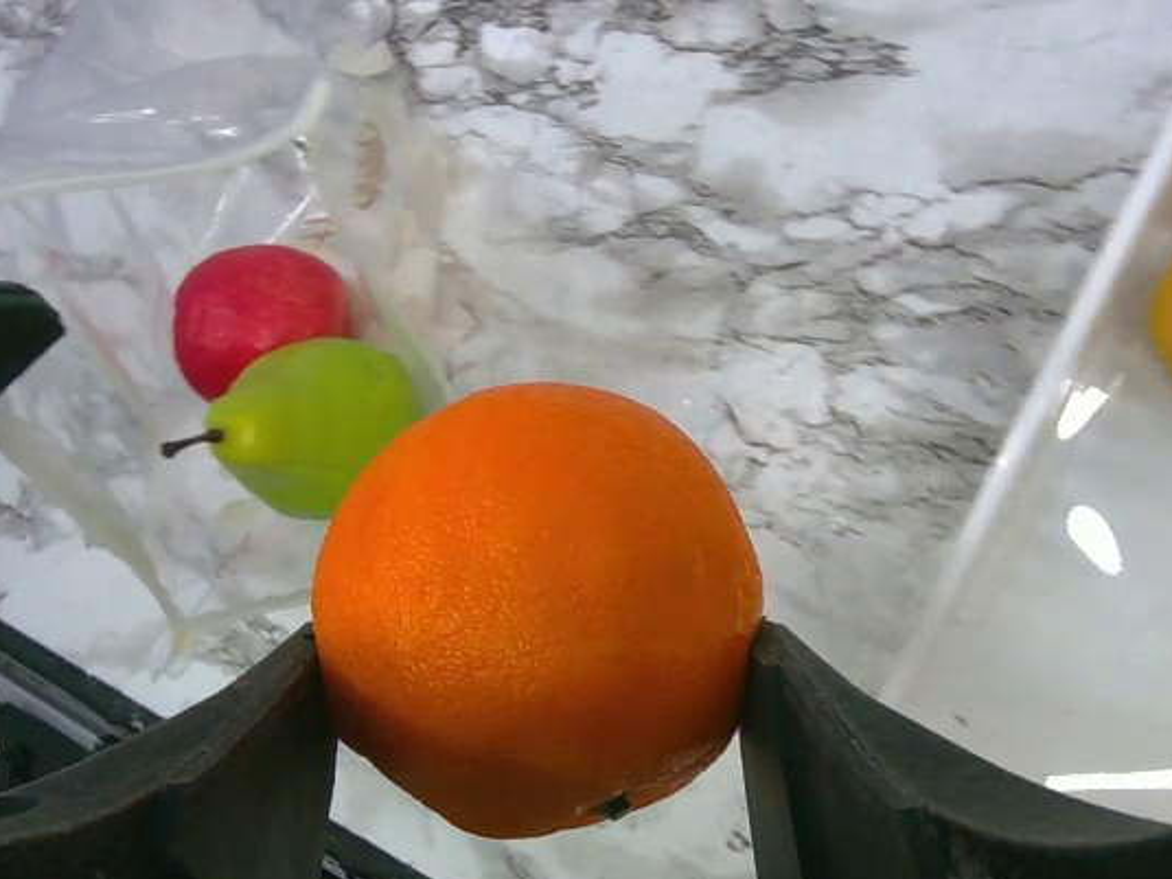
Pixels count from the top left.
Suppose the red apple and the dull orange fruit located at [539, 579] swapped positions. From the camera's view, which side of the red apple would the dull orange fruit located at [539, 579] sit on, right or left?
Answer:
left
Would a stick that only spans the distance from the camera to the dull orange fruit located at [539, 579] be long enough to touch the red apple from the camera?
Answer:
no
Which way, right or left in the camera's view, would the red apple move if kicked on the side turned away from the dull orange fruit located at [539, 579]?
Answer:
right
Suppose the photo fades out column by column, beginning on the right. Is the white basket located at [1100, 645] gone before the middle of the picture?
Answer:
yes
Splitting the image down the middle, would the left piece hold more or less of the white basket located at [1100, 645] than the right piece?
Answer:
less
